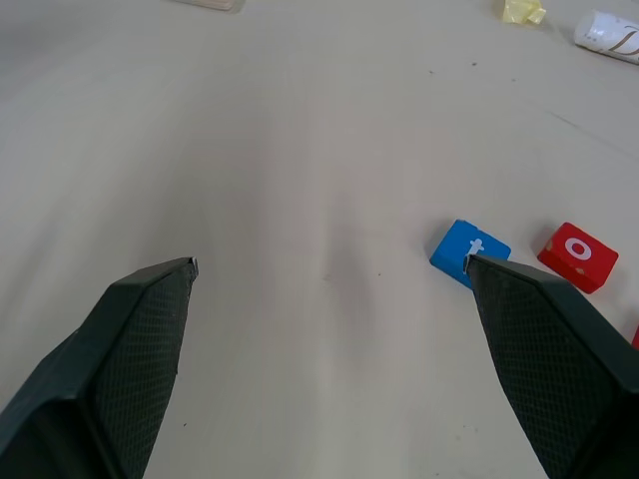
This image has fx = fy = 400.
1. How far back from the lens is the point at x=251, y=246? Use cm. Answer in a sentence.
The range from the camera to the point at x=251, y=246 is 19.6 centimetres.
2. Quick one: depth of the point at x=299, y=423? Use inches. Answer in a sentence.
The estimated depth of the point at x=299, y=423 from the camera is 5.8 inches.
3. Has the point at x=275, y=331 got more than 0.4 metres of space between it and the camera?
no
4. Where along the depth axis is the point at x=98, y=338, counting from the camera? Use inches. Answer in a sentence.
The depth of the point at x=98, y=338 is 2.4 inches.
